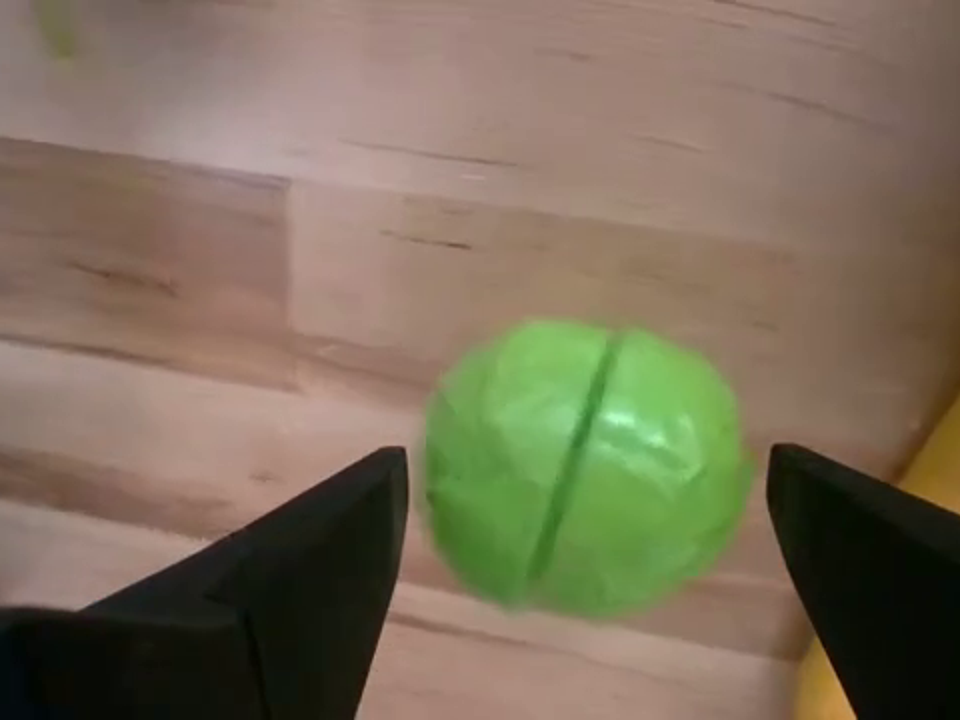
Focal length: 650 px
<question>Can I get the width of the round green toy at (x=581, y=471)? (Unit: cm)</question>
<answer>5.0 cm</answer>
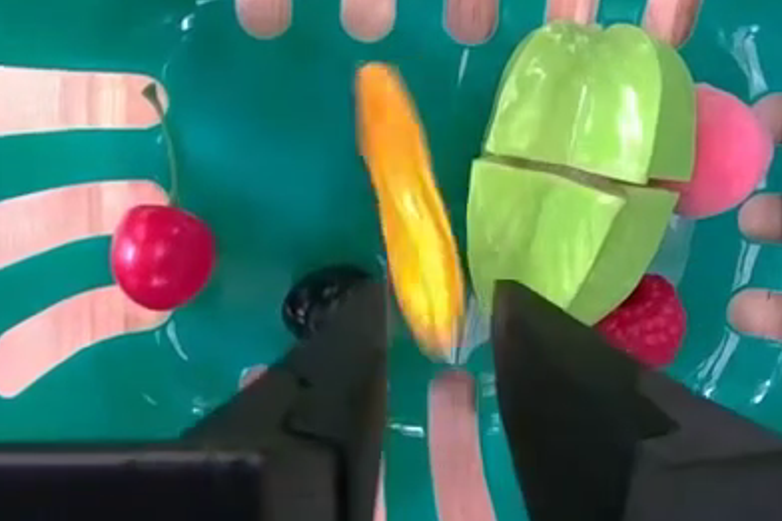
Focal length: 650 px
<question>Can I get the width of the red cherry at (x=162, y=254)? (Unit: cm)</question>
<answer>2.5 cm</answer>
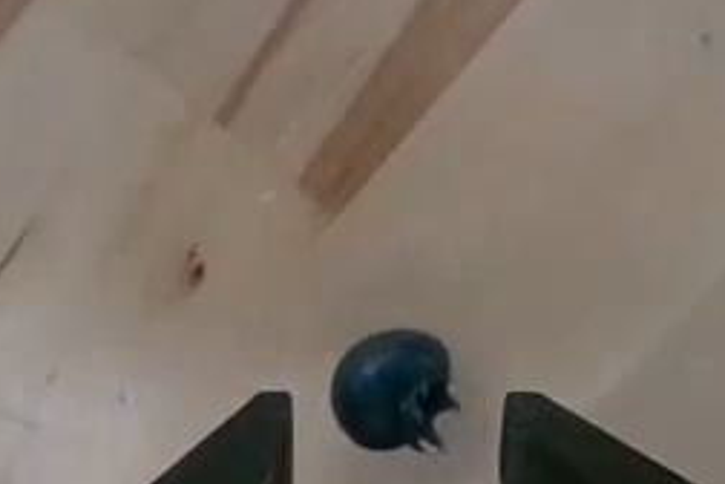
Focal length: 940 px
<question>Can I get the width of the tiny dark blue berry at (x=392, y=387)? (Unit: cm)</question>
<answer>1.5 cm</answer>
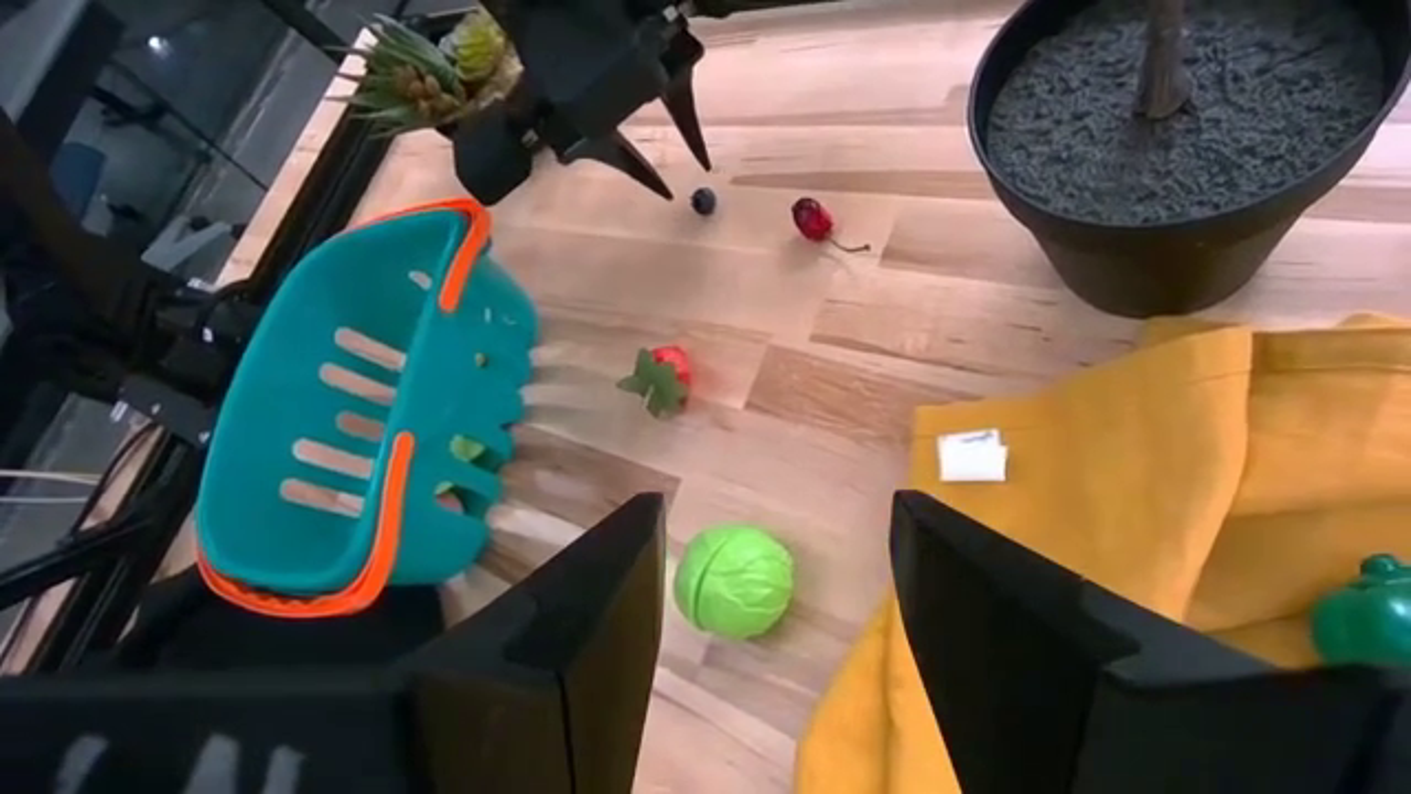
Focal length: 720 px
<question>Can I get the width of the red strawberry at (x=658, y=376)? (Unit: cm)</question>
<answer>3.3 cm</answer>
